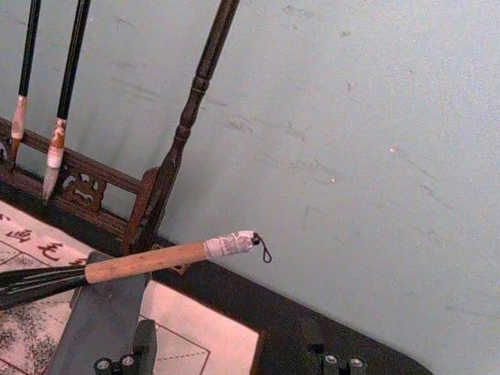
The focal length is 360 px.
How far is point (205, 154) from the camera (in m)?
0.413
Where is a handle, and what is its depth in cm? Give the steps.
Location: (240, 242)
Edge pixels: (85, 274), (254, 239)
Size in the image = √((254 − 85)² + (274 − 239)²) = 173 px
Physical size ≈ 11.3 cm
Distance = focal length × physical size ÷ size in the image = 360 × 11.3 ÷ 173 = 23.5 cm
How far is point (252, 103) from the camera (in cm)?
37.9
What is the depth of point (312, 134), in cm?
37.4
